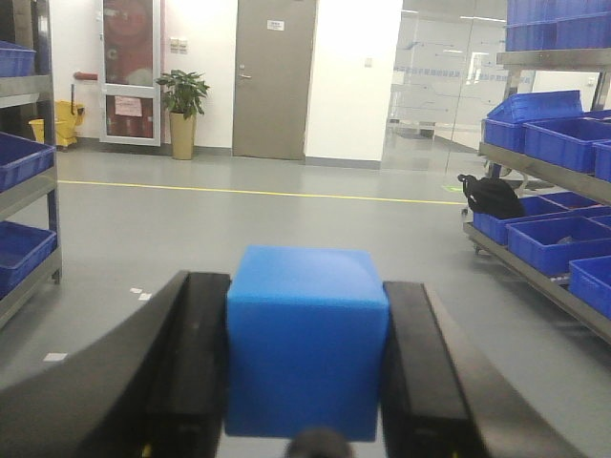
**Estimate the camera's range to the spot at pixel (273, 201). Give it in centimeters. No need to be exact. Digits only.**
382

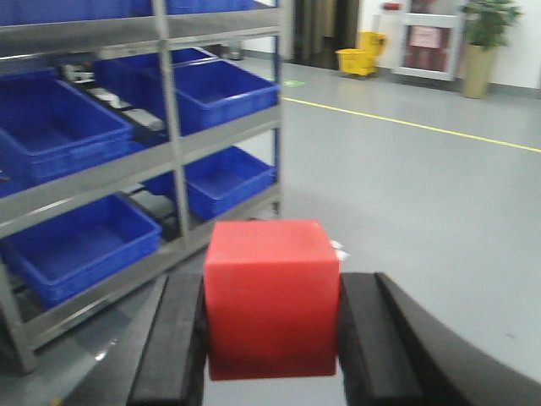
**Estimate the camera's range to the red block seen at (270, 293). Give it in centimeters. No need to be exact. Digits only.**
10

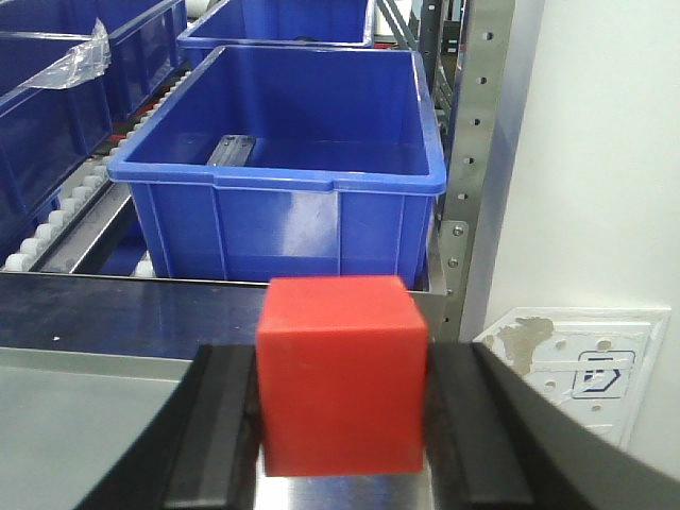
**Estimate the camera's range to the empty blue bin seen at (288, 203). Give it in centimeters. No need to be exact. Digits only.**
55

